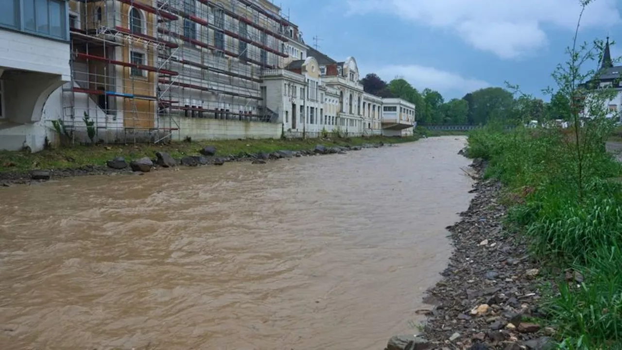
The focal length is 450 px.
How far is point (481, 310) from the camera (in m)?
5.801
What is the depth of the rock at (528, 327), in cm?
485.9
